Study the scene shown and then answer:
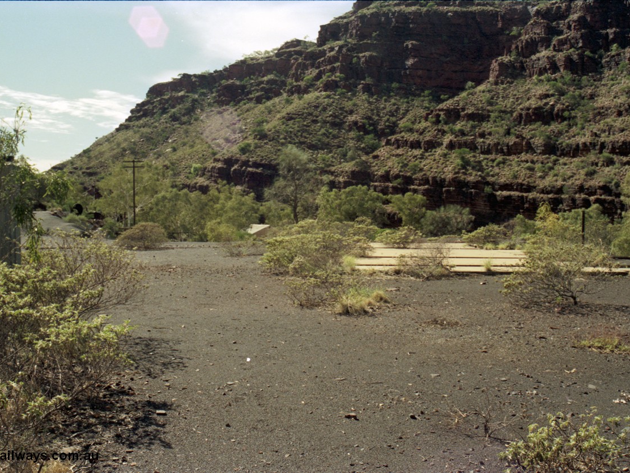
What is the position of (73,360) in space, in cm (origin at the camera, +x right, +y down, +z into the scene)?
(-215, 110, 492)

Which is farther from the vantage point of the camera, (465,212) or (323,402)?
(465,212)

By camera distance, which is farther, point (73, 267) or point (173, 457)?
point (73, 267)

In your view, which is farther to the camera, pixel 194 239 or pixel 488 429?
pixel 194 239

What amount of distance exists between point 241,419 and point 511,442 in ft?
7.00

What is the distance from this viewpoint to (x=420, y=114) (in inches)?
2668

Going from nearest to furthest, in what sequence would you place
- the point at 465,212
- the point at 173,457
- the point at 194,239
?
the point at 173,457 < the point at 194,239 < the point at 465,212

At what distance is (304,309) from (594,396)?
525 cm

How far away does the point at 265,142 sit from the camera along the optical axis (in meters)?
63.8

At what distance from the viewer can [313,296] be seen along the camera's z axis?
10747 millimetres

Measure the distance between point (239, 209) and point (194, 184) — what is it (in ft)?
91.4

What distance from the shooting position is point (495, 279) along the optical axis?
45.1 ft

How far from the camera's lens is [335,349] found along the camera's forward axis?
7.14m

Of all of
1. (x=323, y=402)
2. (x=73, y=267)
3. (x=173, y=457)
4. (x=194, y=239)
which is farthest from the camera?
(x=194, y=239)

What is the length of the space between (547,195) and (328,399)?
50.3m

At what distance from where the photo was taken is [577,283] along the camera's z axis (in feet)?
42.9

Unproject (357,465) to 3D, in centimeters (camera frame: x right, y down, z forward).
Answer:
(30, 160, 393)

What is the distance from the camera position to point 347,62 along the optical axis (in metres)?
76.0

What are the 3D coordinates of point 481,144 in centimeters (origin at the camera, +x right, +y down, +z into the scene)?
(1729, -953, 5893)

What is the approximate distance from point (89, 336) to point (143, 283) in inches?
296

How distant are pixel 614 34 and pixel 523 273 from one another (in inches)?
2592

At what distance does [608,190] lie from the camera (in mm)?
48427

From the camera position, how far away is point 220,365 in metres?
6.25
